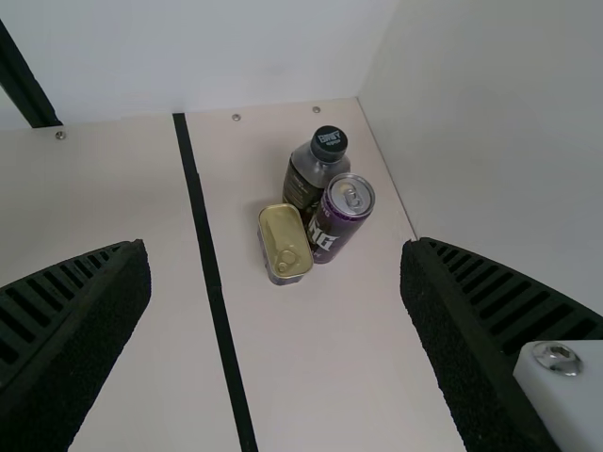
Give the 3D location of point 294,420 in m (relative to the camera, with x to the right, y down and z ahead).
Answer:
(-0.009, 0.230, 0.434)

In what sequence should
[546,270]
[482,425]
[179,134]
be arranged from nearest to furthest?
1. [482,425]
2. [546,270]
3. [179,134]

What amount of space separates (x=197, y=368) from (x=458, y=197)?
389 millimetres

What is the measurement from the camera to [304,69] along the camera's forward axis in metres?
0.579

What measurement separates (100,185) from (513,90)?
1.710 feet

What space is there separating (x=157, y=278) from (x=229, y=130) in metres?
0.259

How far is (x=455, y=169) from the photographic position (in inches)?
18.63

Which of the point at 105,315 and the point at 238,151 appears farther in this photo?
the point at 238,151

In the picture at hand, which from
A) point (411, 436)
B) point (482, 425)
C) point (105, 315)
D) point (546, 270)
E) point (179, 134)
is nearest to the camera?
point (482, 425)

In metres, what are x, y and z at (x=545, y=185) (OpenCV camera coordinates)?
(0.240, -0.039, 0.362)

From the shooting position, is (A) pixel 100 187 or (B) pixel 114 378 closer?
(B) pixel 114 378

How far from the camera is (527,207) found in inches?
15.19

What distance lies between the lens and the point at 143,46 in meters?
0.464

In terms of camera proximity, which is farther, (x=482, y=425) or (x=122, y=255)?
(x=122, y=255)

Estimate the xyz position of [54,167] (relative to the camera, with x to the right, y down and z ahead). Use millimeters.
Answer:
(-344, -81, 509)

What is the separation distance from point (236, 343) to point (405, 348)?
224 millimetres

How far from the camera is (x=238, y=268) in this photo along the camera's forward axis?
1.639ft

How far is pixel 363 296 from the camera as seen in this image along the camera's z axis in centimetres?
51.7

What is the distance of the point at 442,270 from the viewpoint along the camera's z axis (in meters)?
0.093

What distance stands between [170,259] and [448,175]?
1.260 ft

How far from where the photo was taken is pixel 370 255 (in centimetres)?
54.6

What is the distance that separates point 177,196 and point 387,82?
0.365 metres

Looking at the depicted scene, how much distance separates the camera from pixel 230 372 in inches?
17.42
